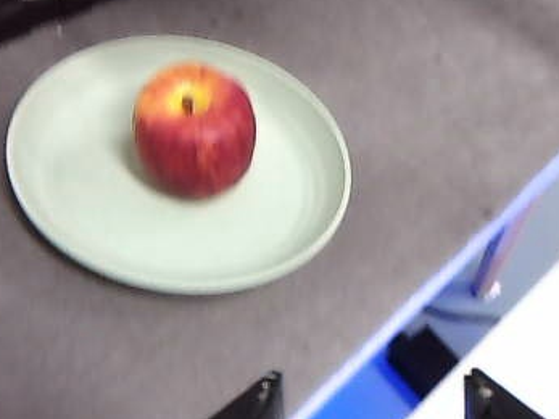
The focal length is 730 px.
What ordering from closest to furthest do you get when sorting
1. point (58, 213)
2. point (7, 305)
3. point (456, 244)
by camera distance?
1. point (7, 305)
2. point (58, 213)
3. point (456, 244)

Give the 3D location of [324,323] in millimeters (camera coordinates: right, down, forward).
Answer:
(26, 66, 422)

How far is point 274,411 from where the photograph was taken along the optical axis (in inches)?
4.60

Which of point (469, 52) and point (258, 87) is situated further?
point (469, 52)

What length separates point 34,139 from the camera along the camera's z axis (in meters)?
0.449

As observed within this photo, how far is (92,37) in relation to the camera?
534 mm

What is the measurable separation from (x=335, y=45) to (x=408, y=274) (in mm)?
213

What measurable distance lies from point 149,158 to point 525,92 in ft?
1.061

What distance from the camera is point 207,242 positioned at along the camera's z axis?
43.9 centimetres

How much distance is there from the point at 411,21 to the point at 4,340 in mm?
404

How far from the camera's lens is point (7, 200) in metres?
0.440

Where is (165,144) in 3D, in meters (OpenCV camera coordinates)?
(-0.061, -0.035, 0.413)

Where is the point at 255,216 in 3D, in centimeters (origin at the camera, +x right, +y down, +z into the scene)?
(-1.5, 0.5, 45.5)

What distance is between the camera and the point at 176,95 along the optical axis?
1.387ft

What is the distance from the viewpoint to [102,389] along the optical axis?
1.242 ft

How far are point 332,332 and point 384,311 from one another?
0.036 metres

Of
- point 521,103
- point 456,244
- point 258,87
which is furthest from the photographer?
point 521,103

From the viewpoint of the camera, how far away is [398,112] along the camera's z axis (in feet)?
1.787

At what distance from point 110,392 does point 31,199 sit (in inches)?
4.55

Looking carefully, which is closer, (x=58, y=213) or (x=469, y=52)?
(x=58, y=213)

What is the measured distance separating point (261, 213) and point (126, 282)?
3.61 inches

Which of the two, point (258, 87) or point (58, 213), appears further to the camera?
point (258, 87)

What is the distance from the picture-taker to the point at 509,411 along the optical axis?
0.348 feet
